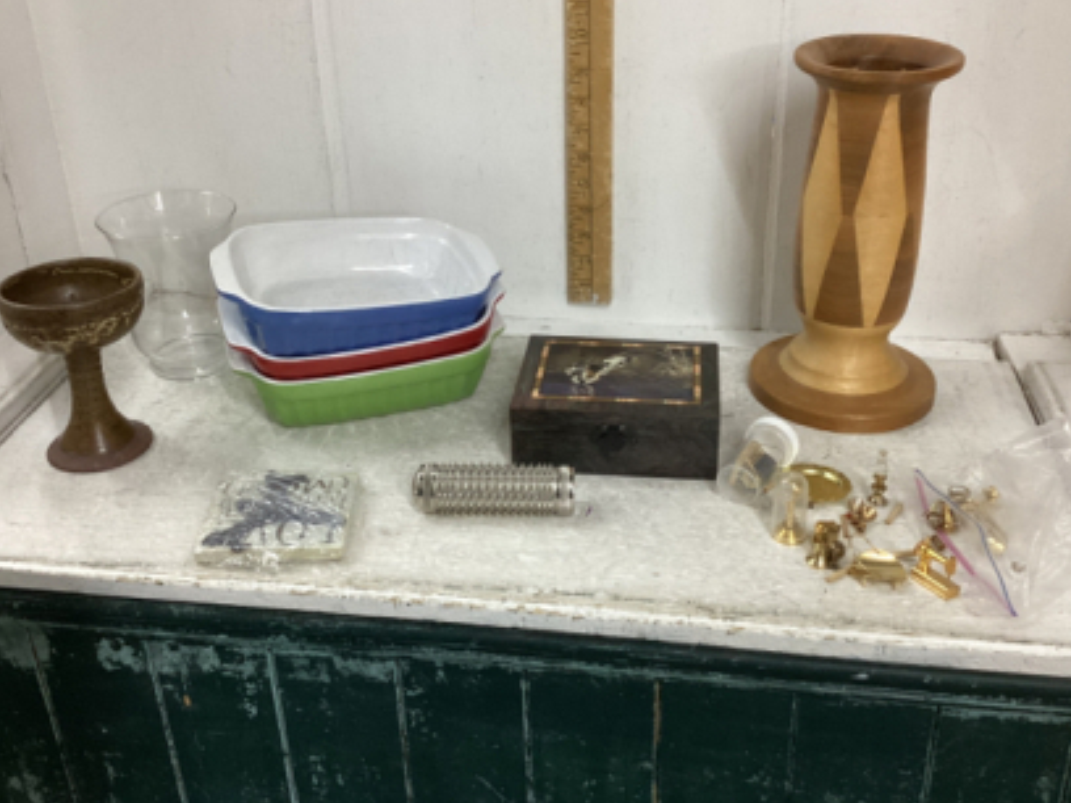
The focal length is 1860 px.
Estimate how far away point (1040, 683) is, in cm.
99.6
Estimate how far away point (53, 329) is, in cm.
108.0
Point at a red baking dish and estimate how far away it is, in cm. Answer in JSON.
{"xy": [360, 355], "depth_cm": 114.8}
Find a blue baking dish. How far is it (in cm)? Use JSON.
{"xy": [353, 282], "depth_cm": 124.3}
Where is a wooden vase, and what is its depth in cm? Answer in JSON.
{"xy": [859, 240], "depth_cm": 111.8}
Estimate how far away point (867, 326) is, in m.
1.143
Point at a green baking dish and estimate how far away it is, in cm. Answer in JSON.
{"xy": [368, 389], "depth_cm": 116.8}
